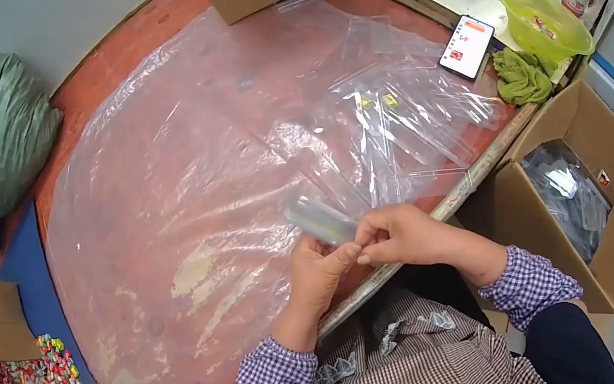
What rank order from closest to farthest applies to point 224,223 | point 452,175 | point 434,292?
point 452,175 → point 224,223 → point 434,292

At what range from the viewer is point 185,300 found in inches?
17.13

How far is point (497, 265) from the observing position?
272 millimetres

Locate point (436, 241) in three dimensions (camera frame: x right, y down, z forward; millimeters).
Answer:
(136, 50, 286)

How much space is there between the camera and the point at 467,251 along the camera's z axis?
0.910ft

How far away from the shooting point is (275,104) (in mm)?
517

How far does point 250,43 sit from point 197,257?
1.510 ft

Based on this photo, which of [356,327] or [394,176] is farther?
[356,327]

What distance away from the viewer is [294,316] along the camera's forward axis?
324mm

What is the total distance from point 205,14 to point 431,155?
0.678 metres

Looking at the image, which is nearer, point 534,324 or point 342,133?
point 534,324

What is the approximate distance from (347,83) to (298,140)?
134mm

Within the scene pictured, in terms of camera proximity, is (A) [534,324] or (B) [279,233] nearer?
(A) [534,324]

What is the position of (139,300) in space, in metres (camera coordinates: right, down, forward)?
(-0.306, 0.186, 0.451)

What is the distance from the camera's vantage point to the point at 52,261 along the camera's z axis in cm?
52.9

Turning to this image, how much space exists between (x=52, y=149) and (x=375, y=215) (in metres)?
0.941

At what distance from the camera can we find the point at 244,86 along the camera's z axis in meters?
0.546

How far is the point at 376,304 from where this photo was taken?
510 mm

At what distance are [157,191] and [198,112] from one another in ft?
0.565

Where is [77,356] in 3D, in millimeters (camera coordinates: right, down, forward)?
(-529, 346, 441)

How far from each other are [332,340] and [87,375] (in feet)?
1.806

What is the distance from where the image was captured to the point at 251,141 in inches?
19.62

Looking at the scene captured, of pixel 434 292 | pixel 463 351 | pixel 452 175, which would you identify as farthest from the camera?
pixel 434 292
